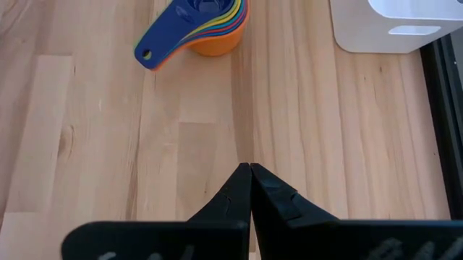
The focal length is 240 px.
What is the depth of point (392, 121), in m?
0.31
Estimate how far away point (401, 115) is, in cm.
31.8
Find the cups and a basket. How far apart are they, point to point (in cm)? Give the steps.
Cups: pixel (199, 29), depth ≈ 24.5 cm
Basket: pixel (390, 26), depth ≈ 26.7 cm
Offset across the image ≈ 21.6 cm
Depth offset = 26.7 − 24.5 = 2.2 cm
Total distance = √(offset across the image² + depth offset²) = √(21.6² + 2.2²) = 21.7 cm
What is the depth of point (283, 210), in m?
0.06
